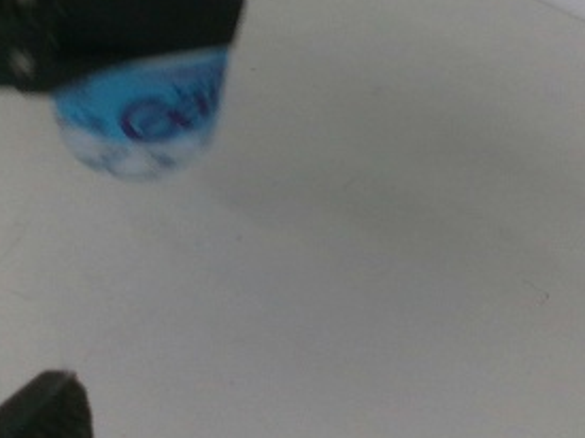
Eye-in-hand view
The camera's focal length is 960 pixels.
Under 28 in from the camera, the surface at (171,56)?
Yes
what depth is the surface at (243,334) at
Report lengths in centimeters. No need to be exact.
43
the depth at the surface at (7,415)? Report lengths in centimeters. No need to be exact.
10
